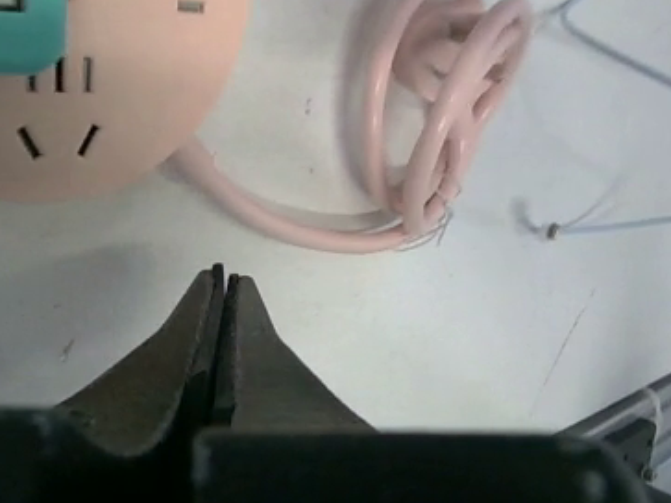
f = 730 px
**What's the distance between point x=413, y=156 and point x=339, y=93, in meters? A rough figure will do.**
Approx. 0.03 meters

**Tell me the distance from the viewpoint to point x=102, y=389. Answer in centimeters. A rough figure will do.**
Approx. 8 centimeters

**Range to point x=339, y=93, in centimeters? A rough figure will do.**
Approx. 25 centimeters

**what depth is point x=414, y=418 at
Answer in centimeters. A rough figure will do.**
Approx. 33 centimeters

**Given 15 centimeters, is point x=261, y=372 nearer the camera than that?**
Yes

